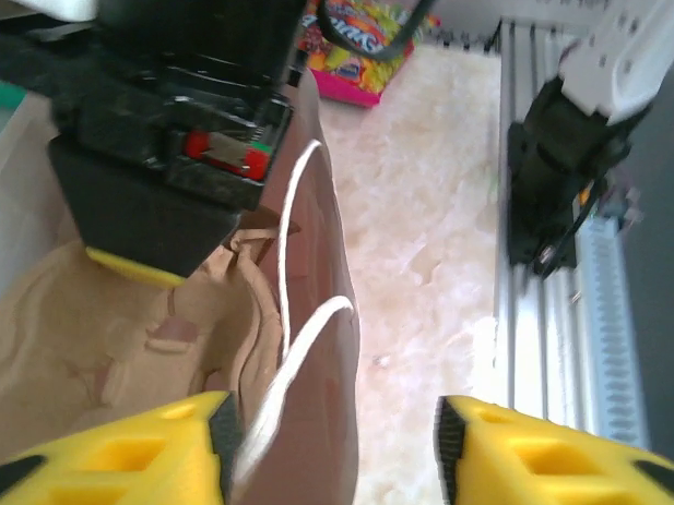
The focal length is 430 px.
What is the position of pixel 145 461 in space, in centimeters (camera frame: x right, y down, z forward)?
(-3.3, 3.6, 7.3)

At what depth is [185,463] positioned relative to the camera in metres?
0.07

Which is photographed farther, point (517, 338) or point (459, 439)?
point (517, 338)

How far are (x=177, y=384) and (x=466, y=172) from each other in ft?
1.38

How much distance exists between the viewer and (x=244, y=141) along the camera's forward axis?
0.10m

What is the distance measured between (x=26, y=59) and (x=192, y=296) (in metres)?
0.10

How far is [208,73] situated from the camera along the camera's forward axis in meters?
0.11

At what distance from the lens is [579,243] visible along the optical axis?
0.46 metres

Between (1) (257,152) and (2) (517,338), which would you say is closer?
(1) (257,152)

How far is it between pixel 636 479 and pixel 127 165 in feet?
0.45

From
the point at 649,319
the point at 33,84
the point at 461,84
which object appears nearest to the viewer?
the point at 33,84

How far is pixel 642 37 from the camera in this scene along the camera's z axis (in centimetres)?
29.8

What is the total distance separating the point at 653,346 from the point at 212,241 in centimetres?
44.4

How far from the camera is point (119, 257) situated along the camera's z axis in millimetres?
147

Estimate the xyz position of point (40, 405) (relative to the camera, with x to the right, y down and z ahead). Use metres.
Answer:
(-0.102, 0.053, 0.145)

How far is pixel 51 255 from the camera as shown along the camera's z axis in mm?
158

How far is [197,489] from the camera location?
0.07 m
